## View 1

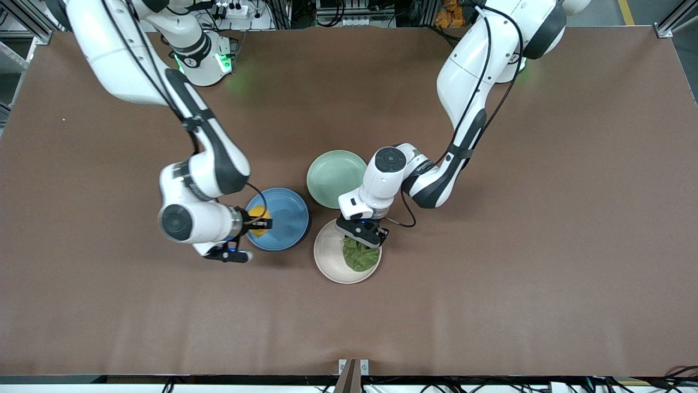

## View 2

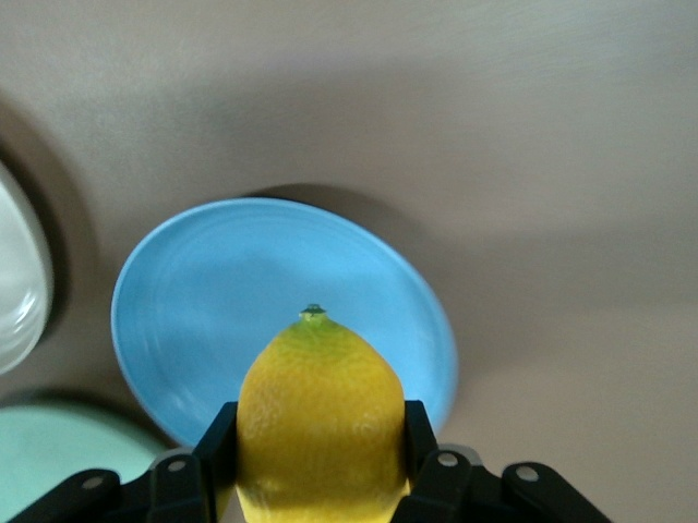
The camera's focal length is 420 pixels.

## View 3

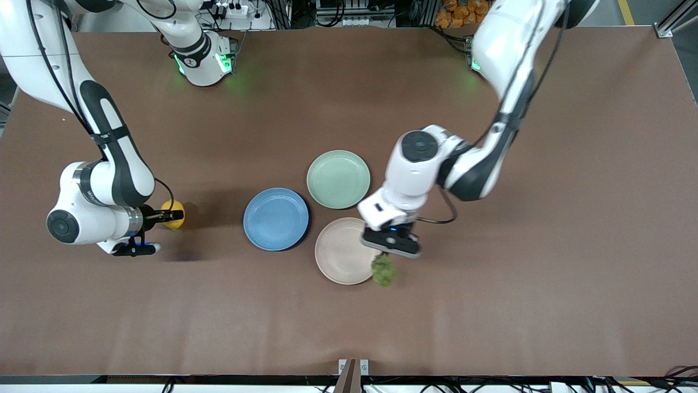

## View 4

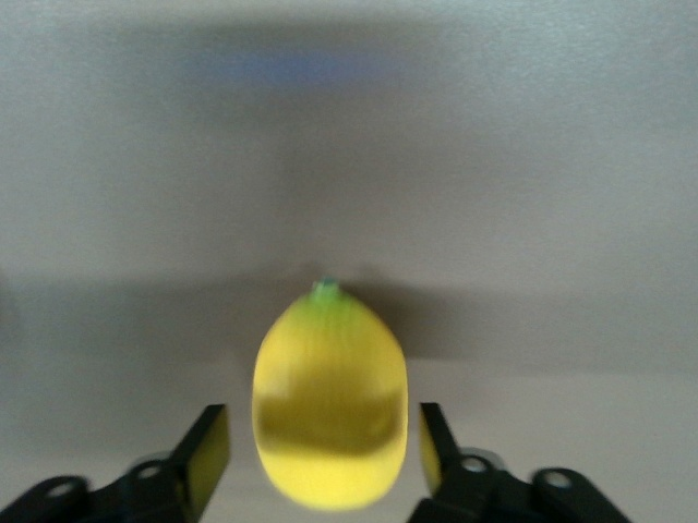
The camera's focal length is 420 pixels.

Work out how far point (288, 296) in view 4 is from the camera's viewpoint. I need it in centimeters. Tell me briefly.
It's roughly 20.1 cm from the lens.
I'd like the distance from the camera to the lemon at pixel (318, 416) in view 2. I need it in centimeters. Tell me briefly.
Roughly 12.2 cm.
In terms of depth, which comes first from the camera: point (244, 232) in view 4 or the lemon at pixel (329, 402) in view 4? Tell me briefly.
The lemon at pixel (329, 402) in view 4.
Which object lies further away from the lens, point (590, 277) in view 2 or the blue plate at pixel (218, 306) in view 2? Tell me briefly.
The blue plate at pixel (218, 306) in view 2 is deeper.
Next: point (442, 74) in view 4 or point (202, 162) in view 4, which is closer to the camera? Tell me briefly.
The closer one is point (442, 74) in view 4.
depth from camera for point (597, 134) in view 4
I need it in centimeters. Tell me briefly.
Around 15.6 cm.
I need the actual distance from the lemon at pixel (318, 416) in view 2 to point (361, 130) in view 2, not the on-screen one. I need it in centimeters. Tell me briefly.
Around 14.4 cm, point to point.
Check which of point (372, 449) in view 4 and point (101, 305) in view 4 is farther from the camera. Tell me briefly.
Point (101, 305) in view 4 lies farther out.
